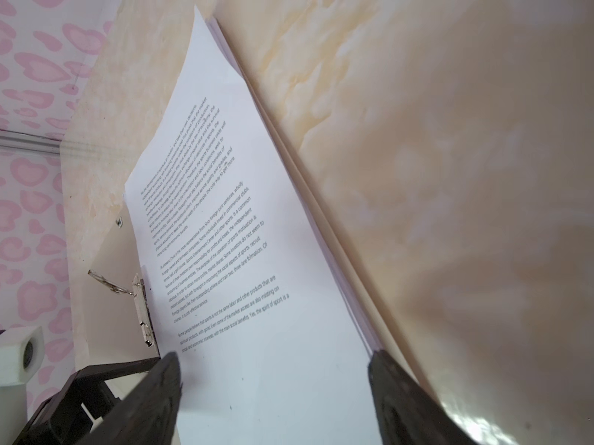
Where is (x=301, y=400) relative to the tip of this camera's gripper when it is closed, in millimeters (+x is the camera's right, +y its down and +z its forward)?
(12, 47, 53)

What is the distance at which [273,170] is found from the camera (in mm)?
157

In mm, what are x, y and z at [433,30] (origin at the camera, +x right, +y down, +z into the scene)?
(54, -73, 106)

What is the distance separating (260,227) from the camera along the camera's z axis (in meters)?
0.164

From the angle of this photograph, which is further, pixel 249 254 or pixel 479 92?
pixel 249 254

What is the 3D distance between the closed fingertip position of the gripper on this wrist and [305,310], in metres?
0.053

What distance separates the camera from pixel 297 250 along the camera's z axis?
14.7 cm

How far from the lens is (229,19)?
17.9cm

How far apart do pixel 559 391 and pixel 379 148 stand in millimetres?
100

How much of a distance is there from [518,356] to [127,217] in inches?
14.33

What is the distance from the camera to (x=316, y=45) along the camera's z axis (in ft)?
0.451

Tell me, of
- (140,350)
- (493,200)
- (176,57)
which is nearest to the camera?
(493,200)

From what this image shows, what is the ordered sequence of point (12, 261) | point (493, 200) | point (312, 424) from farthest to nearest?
point (12, 261)
point (312, 424)
point (493, 200)

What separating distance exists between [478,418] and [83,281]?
0.619m

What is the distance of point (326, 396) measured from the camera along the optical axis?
138mm

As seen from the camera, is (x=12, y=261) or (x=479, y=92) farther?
(x=12, y=261)

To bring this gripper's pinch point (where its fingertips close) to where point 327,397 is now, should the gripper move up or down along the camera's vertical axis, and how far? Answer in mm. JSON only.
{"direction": "down", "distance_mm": 38}

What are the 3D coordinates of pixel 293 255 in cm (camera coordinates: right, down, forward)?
(-0.3, 1.9, 15.0)

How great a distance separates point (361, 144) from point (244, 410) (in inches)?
7.19

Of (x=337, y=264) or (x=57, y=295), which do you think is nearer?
(x=337, y=264)

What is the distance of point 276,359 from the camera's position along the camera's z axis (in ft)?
0.518

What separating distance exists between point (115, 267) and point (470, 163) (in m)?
0.410

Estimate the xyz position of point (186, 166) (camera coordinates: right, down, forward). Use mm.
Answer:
(-100, -47, 216)

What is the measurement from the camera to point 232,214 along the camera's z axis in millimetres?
180

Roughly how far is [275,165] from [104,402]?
270 mm

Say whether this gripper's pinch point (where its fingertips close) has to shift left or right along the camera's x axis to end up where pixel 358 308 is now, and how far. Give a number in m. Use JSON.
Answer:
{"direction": "right", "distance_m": 0.040}

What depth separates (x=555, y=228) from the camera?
8.8 cm
